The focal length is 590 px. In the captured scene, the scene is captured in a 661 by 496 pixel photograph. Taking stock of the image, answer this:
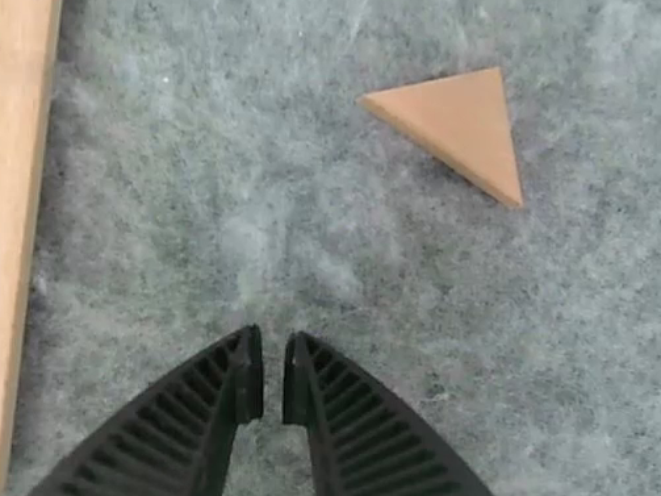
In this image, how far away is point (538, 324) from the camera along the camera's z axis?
155mm

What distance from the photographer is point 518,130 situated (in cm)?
15.8

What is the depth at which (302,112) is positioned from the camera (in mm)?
144

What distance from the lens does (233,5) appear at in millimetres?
142

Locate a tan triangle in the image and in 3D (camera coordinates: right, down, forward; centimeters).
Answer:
(460, 129), at (3.1, -2.9, 14.5)

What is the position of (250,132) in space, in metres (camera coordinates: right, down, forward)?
(-0.019, -0.028, 0.141)

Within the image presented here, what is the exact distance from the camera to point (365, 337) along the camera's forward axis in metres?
0.144

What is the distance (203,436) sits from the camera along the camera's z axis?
0.097 meters

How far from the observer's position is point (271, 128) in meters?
0.142

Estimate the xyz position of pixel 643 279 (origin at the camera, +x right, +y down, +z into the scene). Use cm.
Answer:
(8.4, 0.9, 16.3)

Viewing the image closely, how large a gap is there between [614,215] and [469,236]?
4.2cm

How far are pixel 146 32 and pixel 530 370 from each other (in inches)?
4.93

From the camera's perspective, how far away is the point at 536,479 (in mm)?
152

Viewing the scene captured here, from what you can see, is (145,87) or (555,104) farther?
(555,104)

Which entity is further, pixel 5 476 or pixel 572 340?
pixel 572 340

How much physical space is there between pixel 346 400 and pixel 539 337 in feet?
0.228

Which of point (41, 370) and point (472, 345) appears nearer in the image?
point (41, 370)
